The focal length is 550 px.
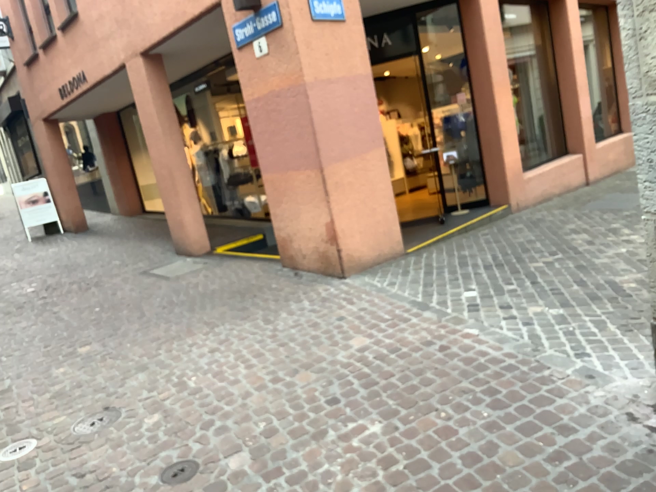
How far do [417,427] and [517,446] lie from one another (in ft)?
1.51

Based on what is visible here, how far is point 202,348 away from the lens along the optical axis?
13.3 ft

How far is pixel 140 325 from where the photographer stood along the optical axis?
191 inches

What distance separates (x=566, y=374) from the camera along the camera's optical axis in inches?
108

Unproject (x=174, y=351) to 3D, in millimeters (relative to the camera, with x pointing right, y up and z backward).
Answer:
(-1107, -785, -4121)

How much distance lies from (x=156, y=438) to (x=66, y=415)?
2.76 ft

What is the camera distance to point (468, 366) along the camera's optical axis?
3025mm

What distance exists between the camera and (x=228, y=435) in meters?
2.84

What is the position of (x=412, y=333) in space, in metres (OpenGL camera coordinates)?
(0.60, -0.57, -3.63)

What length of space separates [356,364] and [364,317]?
0.76 meters

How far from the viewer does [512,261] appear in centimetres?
496

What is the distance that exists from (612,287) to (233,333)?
2809mm

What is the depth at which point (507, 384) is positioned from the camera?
2764 millimetres

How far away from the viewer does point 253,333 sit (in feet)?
13.7

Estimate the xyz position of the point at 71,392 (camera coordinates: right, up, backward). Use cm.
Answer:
(-171, -100, -376)

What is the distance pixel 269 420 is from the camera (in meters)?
2.90

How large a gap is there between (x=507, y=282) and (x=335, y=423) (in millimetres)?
2226

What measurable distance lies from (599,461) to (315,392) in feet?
4.85
